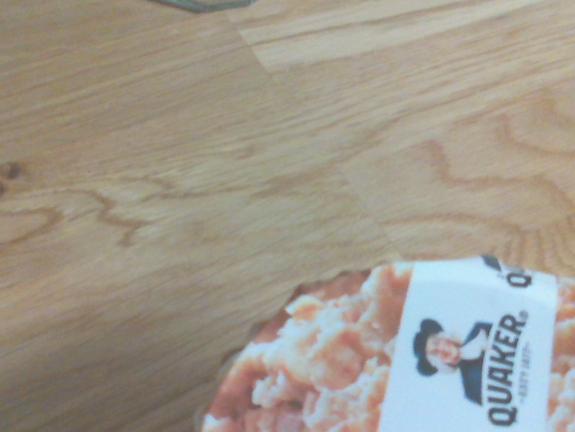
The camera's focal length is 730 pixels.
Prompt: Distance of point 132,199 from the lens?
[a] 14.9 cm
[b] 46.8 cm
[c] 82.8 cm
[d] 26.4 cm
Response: d

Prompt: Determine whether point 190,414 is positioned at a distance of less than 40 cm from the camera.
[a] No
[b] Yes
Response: b

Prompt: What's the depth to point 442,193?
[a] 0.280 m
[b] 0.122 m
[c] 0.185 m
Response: a

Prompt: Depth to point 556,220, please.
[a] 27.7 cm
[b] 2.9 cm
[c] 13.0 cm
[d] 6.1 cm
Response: a

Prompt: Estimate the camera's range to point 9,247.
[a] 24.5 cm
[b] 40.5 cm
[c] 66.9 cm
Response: a

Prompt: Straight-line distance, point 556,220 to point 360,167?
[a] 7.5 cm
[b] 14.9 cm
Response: a

